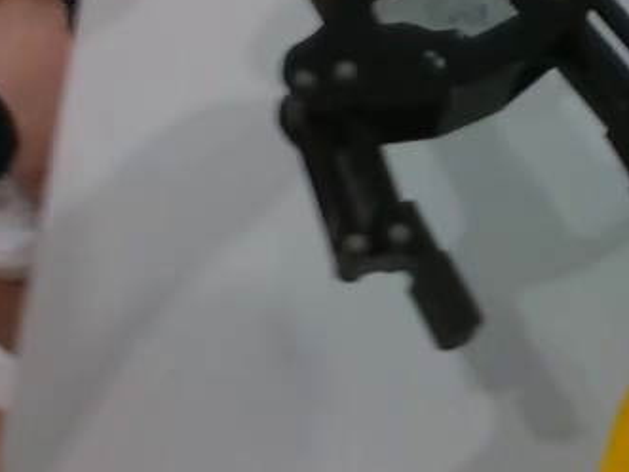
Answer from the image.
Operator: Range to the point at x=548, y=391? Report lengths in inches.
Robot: 13.8
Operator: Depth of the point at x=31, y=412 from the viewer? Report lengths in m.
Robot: 0.390
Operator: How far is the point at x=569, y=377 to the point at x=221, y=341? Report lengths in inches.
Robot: 4.6
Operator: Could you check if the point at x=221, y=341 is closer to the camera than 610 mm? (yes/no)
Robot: yes
